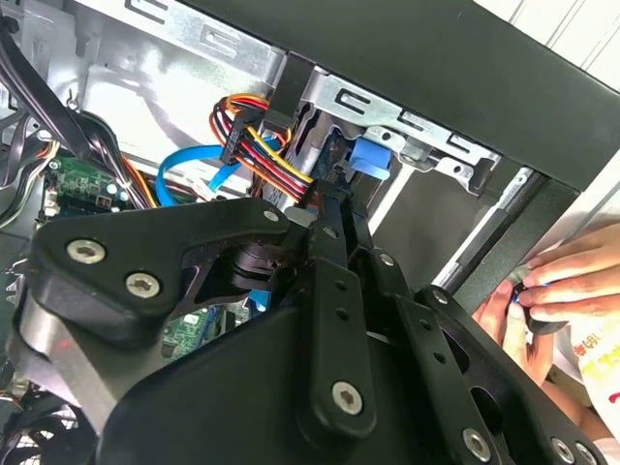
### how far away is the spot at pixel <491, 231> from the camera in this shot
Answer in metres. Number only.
0.167

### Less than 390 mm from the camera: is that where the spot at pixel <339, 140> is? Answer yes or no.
Yes.

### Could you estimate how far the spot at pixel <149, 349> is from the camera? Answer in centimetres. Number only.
7.0

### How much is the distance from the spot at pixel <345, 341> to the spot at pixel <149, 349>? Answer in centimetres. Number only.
3.6

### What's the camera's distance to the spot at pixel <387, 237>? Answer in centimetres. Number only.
28.3

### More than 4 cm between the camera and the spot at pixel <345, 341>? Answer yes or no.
Yes.

